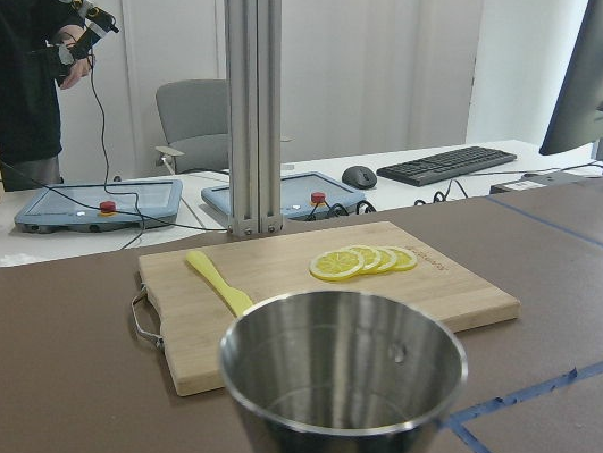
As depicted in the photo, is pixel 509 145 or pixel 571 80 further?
pixel 509 145

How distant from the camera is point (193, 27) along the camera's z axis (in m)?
2.413

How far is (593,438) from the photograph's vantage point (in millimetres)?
368

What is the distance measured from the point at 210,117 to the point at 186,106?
0.128m

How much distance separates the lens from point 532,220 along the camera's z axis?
0.775 metres

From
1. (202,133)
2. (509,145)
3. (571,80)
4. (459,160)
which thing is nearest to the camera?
(571,80)

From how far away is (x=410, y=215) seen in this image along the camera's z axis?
0.786m

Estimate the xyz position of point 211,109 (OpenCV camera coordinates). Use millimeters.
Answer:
(-407, -531, 2384)

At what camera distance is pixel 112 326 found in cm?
48.7

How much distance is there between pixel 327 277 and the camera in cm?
54.3

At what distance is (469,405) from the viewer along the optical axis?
398mm

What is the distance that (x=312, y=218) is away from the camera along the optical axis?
999 mm

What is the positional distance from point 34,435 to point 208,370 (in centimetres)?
12.5

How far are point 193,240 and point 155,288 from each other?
0.495 ft

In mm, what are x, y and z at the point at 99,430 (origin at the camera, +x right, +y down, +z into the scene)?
(-140, 142, 363)

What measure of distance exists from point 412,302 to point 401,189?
77.9 centimetres

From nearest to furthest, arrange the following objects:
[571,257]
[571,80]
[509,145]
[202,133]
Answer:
[571,257] < [571,80] < [509,145] < [202,133]

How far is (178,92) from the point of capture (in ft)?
7.442

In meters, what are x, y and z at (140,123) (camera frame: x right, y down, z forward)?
(-0.751, -0.482, 2.442)

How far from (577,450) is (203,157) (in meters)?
2.099

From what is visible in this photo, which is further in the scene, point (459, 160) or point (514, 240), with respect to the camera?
point (459, 160)

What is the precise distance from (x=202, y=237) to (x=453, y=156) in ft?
3.364

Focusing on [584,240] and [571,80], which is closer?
[584,240]
